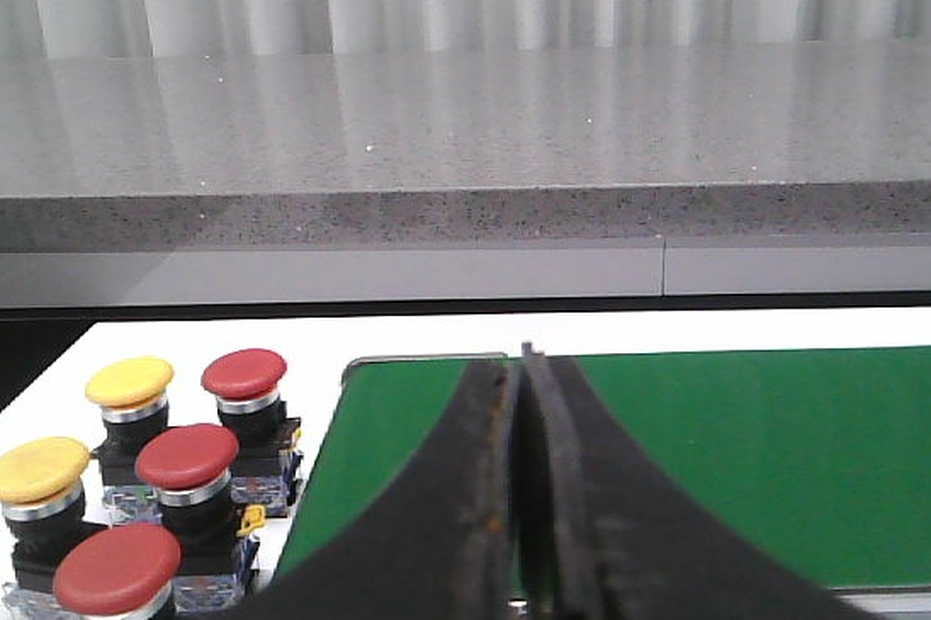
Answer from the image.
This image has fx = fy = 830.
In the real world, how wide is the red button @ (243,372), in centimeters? 3.6 centimeters.
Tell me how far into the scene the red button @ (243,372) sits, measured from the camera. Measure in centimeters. 39.0 centimeters.
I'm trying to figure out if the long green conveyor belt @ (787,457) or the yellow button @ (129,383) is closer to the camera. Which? The long green conveyor belt.
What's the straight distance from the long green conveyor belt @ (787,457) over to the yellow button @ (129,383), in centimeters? 28.9 centimeters.
